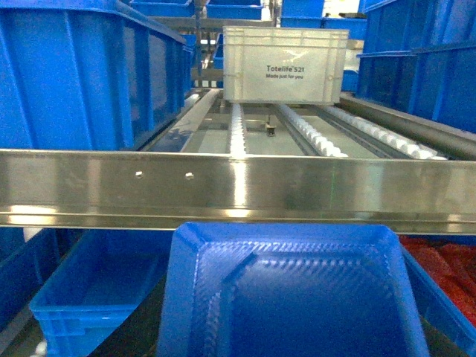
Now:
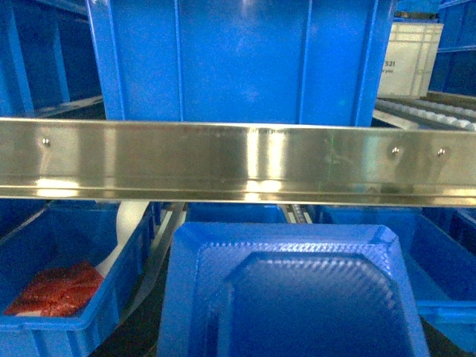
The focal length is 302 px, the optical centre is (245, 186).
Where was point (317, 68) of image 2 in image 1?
[34, 89]
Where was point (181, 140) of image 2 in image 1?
out of view
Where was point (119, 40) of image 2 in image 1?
out of view
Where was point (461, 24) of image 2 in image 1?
[378, 29]
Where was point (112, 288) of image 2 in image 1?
out of view
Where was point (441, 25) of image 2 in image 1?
[347, 31]
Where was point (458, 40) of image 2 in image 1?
[376, 45]
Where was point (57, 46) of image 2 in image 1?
out of view
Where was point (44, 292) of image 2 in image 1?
out of view
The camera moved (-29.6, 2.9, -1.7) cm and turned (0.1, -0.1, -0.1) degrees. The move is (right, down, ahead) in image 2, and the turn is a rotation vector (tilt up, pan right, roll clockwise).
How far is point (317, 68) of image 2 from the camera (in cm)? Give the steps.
Match in image 1: (34, 89)
Lens distortion: small
Without the rotation = (34, 89) rotated by (-0.1, 0.1, 0.1) degrees = (35, 89)
Disparity in x = 35 − 317 = -282 px
Pixels from centre = 35 − 245 = -210 px
Depth = (focal length × move right − pixels from centre × move ahead) ÷ disparity = (302 × (-29.6) − (-210) × (-1.7)) ÷ (-282) = (-8939.2 − 357) ÷ (-282) = -9296.2 ÷ (-282) = 33.0 cm
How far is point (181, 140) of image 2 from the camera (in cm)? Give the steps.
Match in image 1: out of view, so can't triangulate
Depth ≈ 32.9 cm
